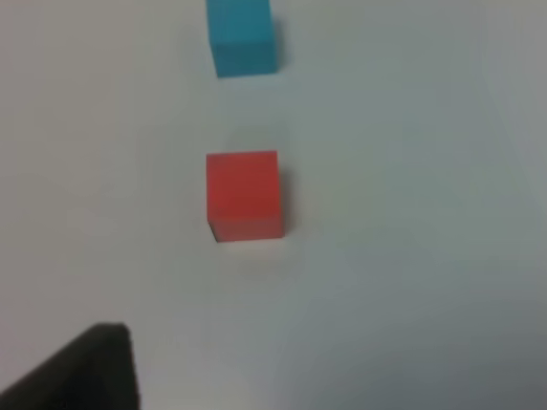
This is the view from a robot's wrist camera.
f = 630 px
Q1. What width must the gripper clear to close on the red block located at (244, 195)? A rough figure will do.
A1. Close to 4 cm.

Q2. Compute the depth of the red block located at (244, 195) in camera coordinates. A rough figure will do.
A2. It's about 33 cm away.

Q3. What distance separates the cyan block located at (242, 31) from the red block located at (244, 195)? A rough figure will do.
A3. roughly 11 cm

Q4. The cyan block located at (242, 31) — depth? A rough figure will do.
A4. Estimated at 38 cm.

